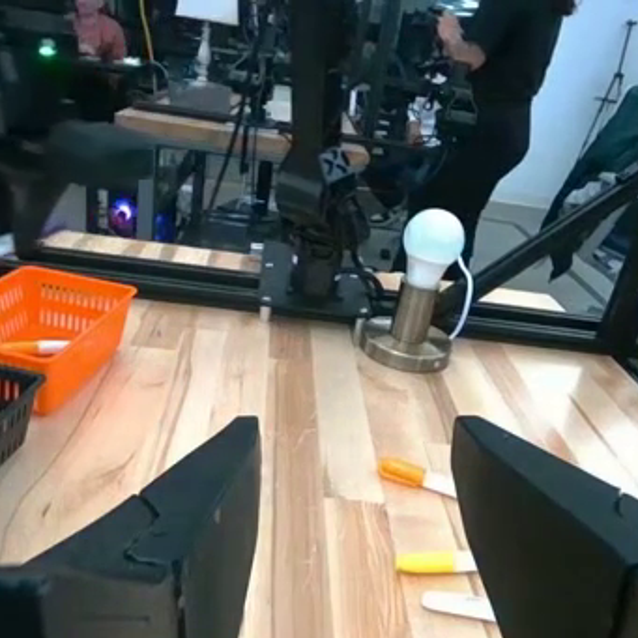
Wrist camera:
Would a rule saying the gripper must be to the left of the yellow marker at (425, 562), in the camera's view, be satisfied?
yes
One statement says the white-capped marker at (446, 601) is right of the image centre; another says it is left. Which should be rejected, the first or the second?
the second
